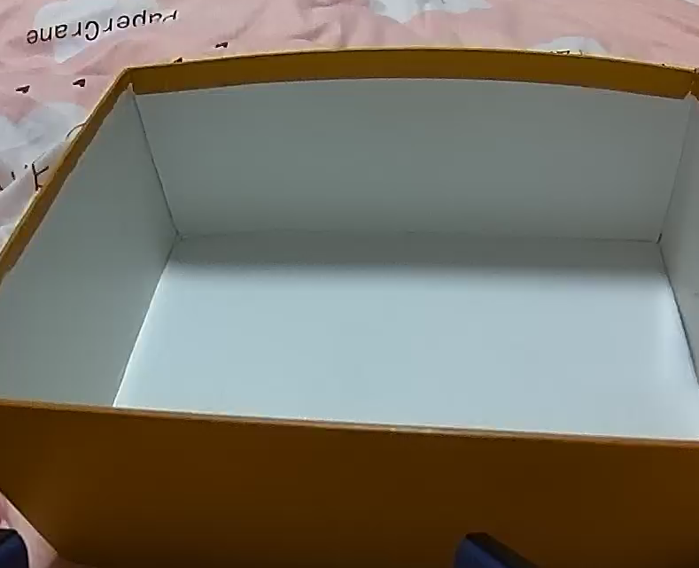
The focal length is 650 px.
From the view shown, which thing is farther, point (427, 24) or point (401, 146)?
point (427, 24)

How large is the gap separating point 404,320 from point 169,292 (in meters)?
0.133

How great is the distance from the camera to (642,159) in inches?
12.69

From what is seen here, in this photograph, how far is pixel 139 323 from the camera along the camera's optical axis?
0.346 m

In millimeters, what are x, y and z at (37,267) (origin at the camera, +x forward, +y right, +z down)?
(249, -126, -9)

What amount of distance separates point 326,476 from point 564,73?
0.230 metres

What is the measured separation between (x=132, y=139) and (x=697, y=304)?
0.301 m

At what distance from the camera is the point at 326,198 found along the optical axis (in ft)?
1.208

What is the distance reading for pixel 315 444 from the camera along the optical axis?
0.153m

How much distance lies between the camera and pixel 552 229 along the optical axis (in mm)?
364

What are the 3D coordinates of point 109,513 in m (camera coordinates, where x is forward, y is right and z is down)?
(0.203, -0.080, 0.077)

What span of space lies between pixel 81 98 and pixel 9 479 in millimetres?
360

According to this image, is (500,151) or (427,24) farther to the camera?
(427,24)

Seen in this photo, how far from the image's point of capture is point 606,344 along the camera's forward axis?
0.313 meters

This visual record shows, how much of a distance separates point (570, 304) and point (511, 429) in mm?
82

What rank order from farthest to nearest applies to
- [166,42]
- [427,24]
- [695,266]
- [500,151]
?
[427,24], [166,42], [500,151], [695,266]

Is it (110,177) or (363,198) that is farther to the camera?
(363,198)

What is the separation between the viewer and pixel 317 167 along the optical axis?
352 millimetres

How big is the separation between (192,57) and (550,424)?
466mm

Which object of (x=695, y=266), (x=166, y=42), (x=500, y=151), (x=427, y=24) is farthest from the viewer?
(x=427, y=24)

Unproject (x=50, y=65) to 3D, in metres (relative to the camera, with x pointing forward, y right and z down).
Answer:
(0.648, -0.315, -0.250)

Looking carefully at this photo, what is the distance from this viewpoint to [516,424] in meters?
0.287

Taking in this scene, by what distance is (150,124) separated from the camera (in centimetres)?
33.4
